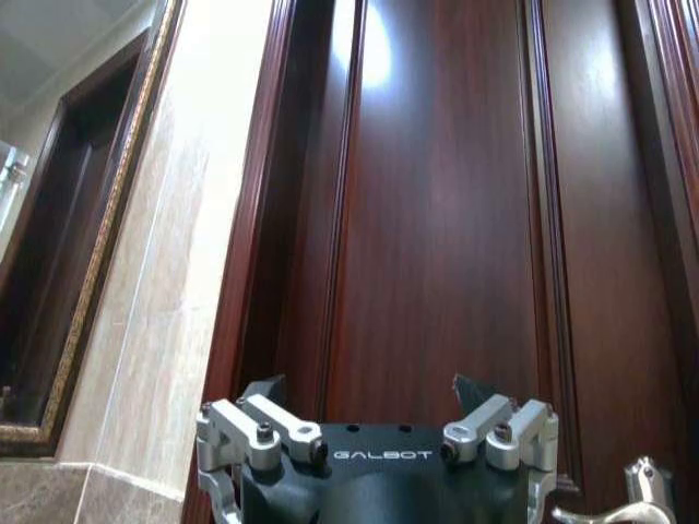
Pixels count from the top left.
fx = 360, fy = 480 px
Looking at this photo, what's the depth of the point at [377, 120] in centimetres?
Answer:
80.8 cm
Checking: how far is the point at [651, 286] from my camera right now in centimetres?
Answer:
46.3 cm
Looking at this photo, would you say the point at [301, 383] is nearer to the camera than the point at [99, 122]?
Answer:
Yes
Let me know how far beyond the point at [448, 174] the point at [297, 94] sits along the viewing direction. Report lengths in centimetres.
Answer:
21.3 cm
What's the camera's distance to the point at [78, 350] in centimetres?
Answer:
79.9 cm
